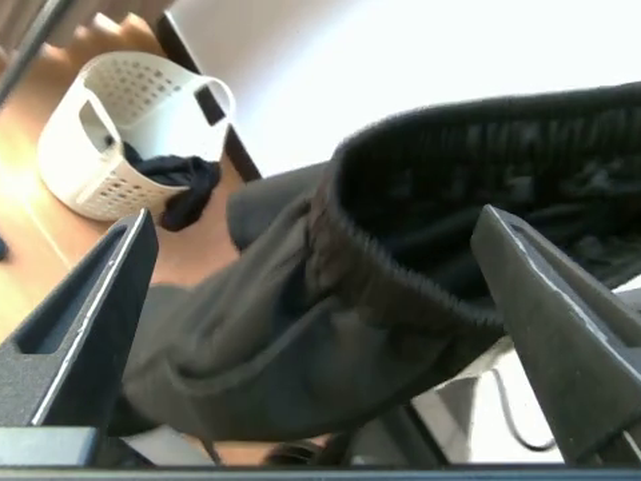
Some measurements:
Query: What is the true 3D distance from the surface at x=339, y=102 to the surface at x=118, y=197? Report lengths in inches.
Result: ~30.4 inches
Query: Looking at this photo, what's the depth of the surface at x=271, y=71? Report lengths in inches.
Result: ~57.6 inches
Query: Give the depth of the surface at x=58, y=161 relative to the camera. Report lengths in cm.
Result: ~97.6 centimetres
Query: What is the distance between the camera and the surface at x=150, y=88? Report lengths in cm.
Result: ~116.2 centimetres
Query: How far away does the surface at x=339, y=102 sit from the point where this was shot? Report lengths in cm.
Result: ~142.5 centimetres
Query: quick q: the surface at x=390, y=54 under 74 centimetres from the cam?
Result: no
